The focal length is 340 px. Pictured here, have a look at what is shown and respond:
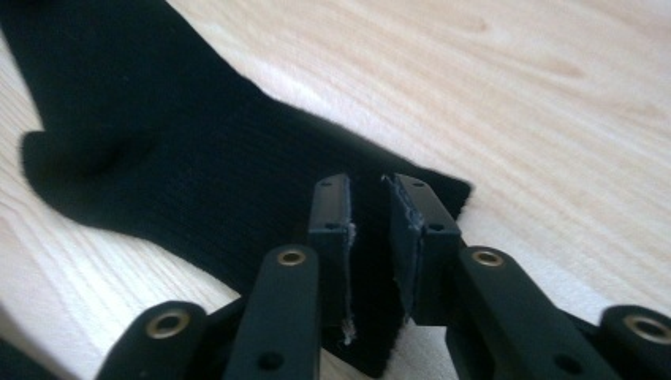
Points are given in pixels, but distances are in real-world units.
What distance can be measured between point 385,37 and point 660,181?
0.430ft

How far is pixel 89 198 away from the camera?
125 millimetres

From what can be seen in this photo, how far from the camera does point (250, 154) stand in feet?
0.404

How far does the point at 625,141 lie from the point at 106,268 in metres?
0.207

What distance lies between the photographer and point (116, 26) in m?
0.166

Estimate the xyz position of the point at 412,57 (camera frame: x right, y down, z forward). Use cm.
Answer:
(3.7, -6.4, 16.4)

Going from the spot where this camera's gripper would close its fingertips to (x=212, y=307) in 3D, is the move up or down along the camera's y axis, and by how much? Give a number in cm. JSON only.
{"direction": "down", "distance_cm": 2.5}

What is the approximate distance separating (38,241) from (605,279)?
0.199m

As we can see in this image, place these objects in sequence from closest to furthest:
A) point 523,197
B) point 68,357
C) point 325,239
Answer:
point 325,239 < point 68,357 < point 523,197

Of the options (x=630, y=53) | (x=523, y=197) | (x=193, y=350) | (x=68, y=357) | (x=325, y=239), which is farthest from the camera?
(x=630, y=53)

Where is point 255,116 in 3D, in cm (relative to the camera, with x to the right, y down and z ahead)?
(-3.2, -3.1, 14.2)

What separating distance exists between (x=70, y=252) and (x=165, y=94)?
73 millimetres

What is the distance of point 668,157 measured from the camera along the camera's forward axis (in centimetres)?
13.9

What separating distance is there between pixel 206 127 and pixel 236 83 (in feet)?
0.088

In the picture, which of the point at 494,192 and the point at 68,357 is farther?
the point at 494,192

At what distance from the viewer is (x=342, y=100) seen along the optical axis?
152mm

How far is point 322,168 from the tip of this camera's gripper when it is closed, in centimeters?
2.1

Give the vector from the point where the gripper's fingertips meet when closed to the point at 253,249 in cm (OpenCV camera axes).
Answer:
(-3.2, 0.9, -1.3)

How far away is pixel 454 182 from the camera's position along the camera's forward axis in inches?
5.13

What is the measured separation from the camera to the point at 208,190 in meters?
0.117

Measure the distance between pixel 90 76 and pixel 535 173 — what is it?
0.641ft

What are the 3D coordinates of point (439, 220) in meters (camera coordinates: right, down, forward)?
(0.023, 0.007, 0.076)

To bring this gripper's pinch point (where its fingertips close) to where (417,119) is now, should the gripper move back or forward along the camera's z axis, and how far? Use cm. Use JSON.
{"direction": "forward", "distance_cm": 3.5}

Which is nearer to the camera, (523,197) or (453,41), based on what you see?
(523,197)

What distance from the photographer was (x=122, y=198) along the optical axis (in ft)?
0.408

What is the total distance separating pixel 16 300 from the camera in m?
0.113

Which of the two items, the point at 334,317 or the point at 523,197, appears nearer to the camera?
the point at 334,317
